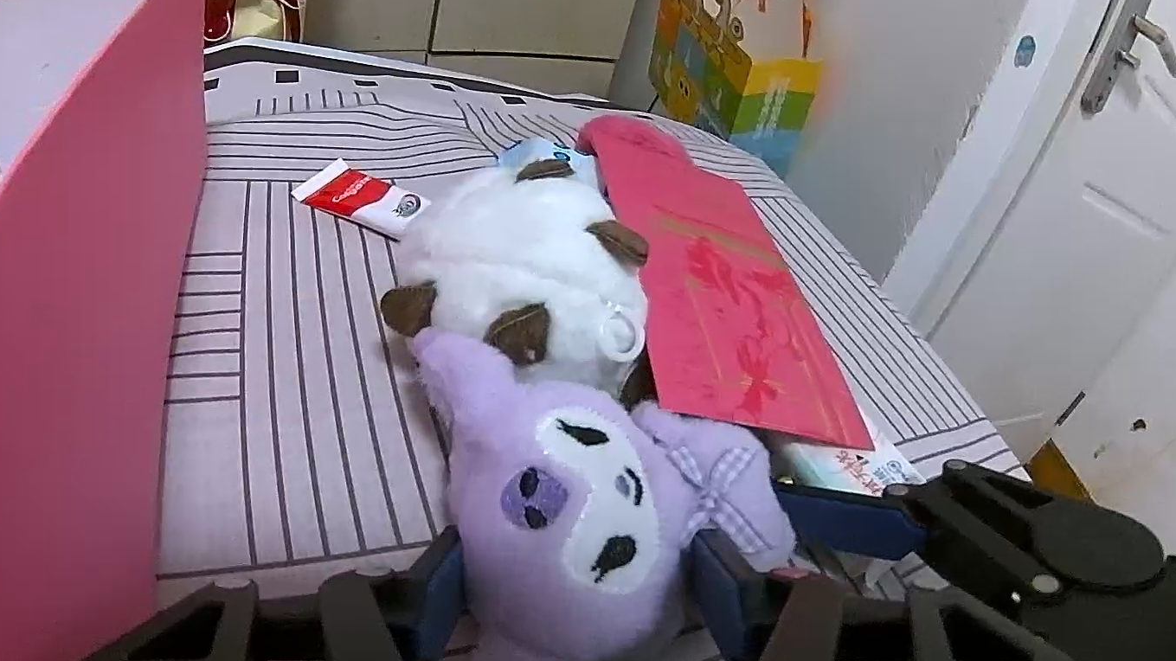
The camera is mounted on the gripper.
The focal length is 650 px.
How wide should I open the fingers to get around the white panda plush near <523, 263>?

About 7.6 cm.

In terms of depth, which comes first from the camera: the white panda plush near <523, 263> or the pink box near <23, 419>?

The pink box is in front.

